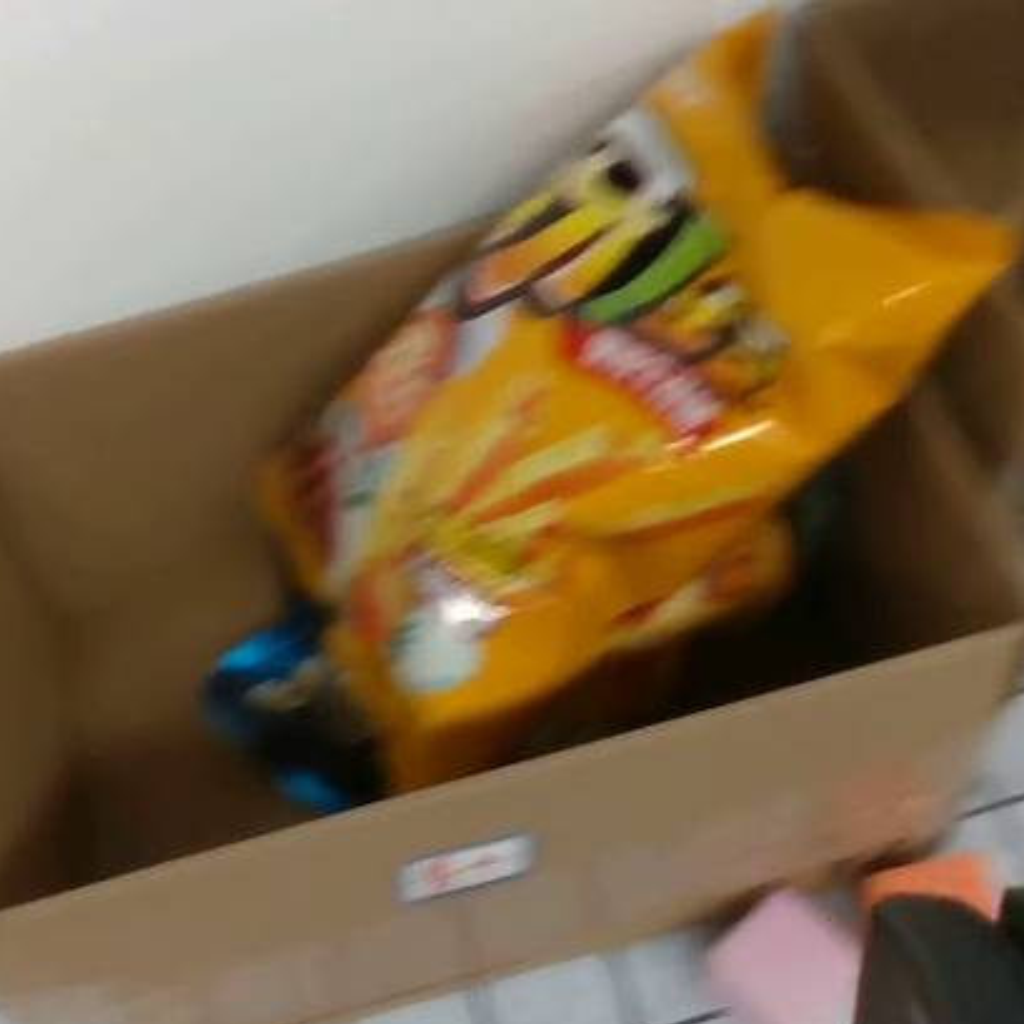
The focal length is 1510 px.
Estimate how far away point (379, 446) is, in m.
0.49
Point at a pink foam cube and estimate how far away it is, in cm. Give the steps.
Pixel: (782, 970)
Endpoints: (740, 1016), (838, 926)
Size in the image = √((838 − 740)² + (1016 − 926)²) = 133 px
True size ≈ 4.3 cm
Depth = focal length × true size ÷ size in the image = 1510 × 4.3 ÷ 133 = 48.8 cm
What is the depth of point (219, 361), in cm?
54.2
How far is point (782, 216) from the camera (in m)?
0.44
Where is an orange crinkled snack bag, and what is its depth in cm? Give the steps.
Pixel: (667, 339)
Endpoints: (346, 677), (814, 192)
Size in the image = √((814 − 346)² + (677 − 192)²) = 674 px
True size ≈ 21.7 cm
Depth = focal length × true size ÷ size in the image = 1510 × 21.7 ÷ 674 = 48.6 cm
